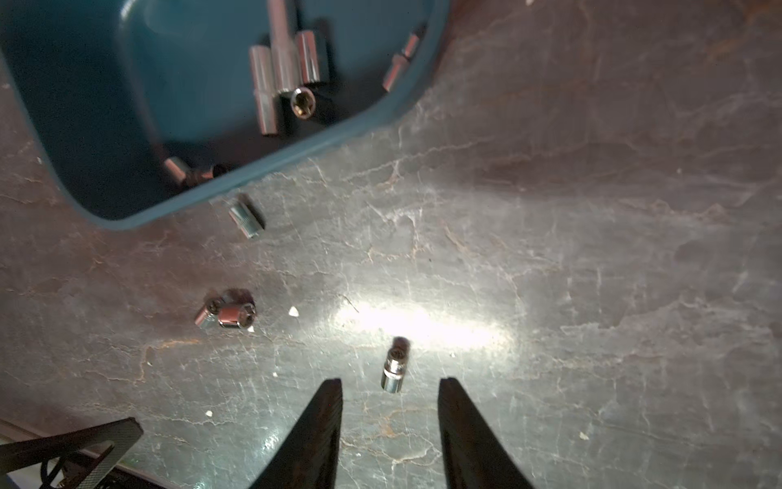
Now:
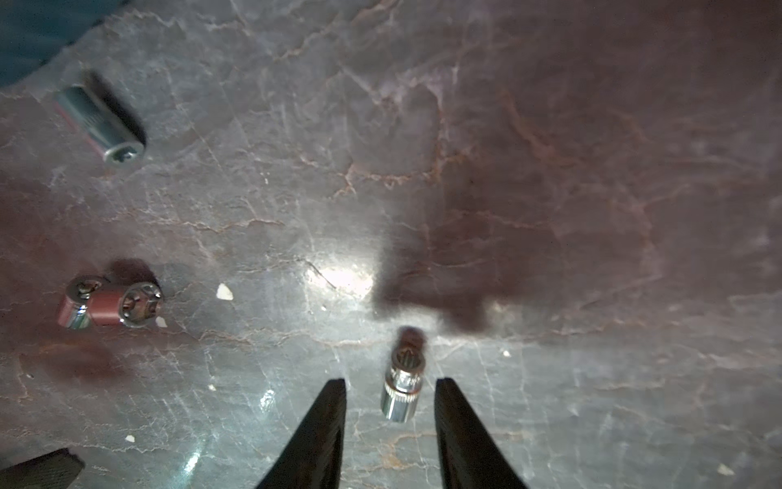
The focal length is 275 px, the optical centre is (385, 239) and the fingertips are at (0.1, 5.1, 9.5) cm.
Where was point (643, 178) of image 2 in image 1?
[509, 264]
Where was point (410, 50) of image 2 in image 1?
[400, 200]
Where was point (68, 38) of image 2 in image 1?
[238, 183]
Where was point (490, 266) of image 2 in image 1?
[441, 304]
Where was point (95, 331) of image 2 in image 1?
[205, 333]
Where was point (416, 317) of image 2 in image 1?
[403, 331]
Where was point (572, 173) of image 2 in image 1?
[477, 260]
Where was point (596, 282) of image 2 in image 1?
[495, 315]
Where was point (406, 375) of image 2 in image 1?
[396, 363]
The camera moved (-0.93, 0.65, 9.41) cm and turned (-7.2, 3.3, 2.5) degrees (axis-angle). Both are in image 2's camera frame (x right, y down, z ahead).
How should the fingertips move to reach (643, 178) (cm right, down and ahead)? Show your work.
Same point in image 1: (509, 264)
Lens distortion: small
Corrected for the turn = (509, 264) rotated by (7.2, -3.3, -2.5) degrees = (490, 224)
Parallax in x = 490 - 643 = -153 px
Pixels from centre = 490 - 385 = 105 px
Depth = (focal length · move right - pixels from centre · move ahead) / parallax = (275 · (-0.93) - 105 · 9.41) / (-153) = (-255.75 - 988.05) / (-153) = -1243.8 / (-153) = 8.1 cm
Right of the camera = (x - centre x) · depth / focal length = (643 - 385) · 8.1 / 275 = 7.6 cm
Down from the camera = (y - centre y) · depth / focal length = (178 - 239) · 8.1 / 275 = -1.8 cm
From the fingertips = (right, down, depth) - fingertips = (7.6, -1.8, 8.1) - (0.1, 5.1, 9.5) = (7.5, -6.9, -1.4) cm
Is that point where the fingertips would close? no
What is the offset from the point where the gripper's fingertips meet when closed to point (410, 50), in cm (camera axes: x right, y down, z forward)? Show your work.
Same point in image 1: (400, 200)
Lens distortion: small
Corrected for the turn = (400, 200) rotated by (7.2, -3.3, -2.5) degrees = (382, 164)
Parallax in y = 164 - 50 = 114 px
Pixels from centre = 164 - 239 = -75 px
Depth = (focal length · move down - pixels from centre · move ahead) / parallax = (275 · 0.65 - (-75) · 9.41) / 114 = (178.75 - (-705.75)) / 114 = 884.5 / 114 = 7.8 cm
Right of the camera ≈ 0.7 cm
Down from the camera ≈ -5.0 cm
From the fingertips = (right, down, depth) - fingertips = (0.7, -5.0, 7.8) - (0.1, 5.1, 9.5) = (0.6, -10.1, -1.7) cm
Is that point where the fingertips would close? no
